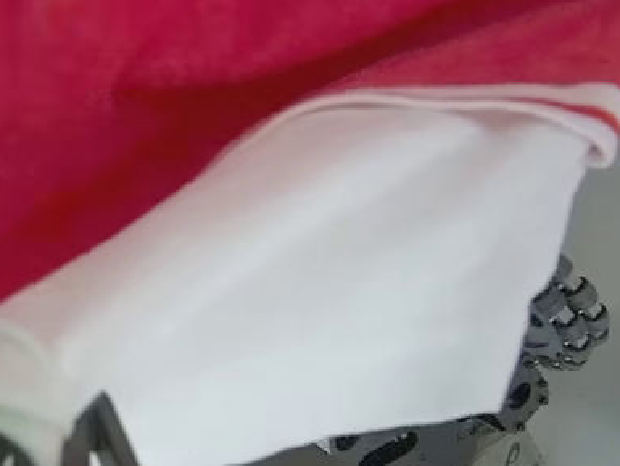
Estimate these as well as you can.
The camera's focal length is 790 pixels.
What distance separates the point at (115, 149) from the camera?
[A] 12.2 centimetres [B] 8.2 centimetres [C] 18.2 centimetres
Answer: [C] 18.2 centimetres
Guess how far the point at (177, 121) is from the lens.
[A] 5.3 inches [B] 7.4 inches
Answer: [B] 7.4 inches
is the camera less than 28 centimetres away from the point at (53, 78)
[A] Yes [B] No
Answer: [A] Yes
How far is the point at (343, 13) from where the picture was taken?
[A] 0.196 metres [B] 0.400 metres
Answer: [A] 0.196 metres
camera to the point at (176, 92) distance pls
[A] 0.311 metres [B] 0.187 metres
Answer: [B] 0.187 metres
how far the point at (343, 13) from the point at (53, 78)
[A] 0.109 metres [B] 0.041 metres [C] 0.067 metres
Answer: [C] 0.067 metres
